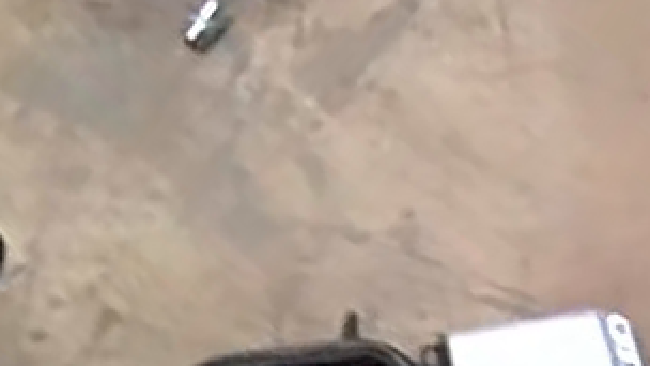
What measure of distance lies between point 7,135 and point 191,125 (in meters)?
0.13

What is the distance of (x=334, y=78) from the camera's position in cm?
111.1

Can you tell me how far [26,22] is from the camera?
118.8cm

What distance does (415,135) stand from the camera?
1067 mm

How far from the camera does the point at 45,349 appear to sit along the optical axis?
0.98 meters

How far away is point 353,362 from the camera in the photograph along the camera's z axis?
2.964ft

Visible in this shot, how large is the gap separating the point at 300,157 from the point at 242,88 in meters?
0.08

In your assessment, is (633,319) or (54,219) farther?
(54,219)

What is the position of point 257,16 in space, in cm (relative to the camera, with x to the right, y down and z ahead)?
(-5.1, -12.7, 115.7)

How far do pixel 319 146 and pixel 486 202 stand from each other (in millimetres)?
132

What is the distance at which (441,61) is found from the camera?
111.0 cm

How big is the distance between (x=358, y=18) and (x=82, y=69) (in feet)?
0.69

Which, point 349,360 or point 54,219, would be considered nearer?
point 349,360

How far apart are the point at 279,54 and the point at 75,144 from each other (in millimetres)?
163

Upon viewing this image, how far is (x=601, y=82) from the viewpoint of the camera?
3.545 ft

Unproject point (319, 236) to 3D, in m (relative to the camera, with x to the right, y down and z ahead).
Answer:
(-0.003, 0.036, 1.020)

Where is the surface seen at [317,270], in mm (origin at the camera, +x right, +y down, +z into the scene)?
(-5, 58, 1001)

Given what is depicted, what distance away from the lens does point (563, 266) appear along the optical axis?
967 mm

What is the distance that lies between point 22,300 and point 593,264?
0.38m

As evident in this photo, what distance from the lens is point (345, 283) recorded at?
99.1 centimetres
